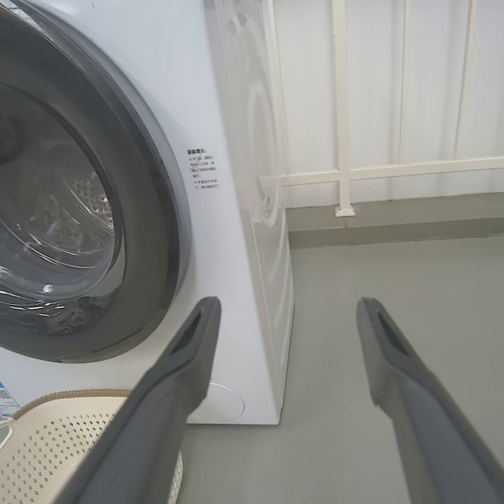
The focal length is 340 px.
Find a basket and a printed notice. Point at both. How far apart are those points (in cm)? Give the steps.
Basket: at (55, 428), depth: about 56.2 cm
Printed notice: at (204, 177), depth: about 38.6 cm
Gap across the image: about 48.1 cm
Depth gap = 56.2 - 38.6 = 17.6 cm
Total distance = sqrt(gap across the image^2 + depth gap^2) = sqrt(48.1^2 + 17.6^2) = 51.2 cm
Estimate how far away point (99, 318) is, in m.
0.46
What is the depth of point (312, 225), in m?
1.14
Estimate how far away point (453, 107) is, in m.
1.04
